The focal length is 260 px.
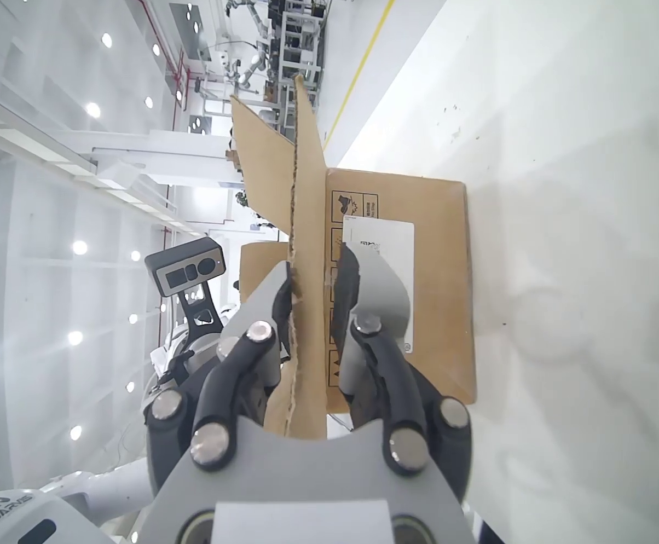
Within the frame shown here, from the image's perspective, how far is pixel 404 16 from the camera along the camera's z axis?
159.2 cm

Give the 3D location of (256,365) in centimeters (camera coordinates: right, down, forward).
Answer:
(-2.2, 2.7, 7.5)

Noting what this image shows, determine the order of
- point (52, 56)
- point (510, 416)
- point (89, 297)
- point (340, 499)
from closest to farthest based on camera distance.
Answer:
point (340, 499), point (510, 416), point (52, 56), point (89, 297)

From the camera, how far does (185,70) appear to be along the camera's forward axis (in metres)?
5.481

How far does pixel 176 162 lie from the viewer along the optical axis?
3734mm

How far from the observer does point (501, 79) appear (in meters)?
0.236

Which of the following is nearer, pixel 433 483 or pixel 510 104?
pixel 433 483

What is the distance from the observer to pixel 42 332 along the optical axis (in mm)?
2903

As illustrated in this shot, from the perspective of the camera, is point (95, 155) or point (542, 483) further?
point (95, 155)

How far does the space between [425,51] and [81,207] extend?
4923 mm

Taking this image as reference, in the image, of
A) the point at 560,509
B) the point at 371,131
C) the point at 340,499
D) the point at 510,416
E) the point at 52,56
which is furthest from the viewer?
the point at 52,56

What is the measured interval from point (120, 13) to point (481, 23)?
248.52 inches

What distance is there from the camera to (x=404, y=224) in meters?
0.269

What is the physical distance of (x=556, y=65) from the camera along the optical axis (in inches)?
7.29

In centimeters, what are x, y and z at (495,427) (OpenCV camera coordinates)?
(14.7, 14.0, 23.4)

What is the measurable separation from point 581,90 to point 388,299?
0.720ft

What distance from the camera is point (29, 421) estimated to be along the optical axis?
2.647 metres

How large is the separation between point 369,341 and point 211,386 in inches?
1.81

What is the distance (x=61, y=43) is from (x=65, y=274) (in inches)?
117.95

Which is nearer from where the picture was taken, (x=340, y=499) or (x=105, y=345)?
(x=340, y=499)

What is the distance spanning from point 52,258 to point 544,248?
4.704 m

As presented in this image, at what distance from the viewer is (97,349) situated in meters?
3.866

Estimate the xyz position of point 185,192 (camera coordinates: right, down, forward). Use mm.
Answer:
(-3451, -1866, 5902)
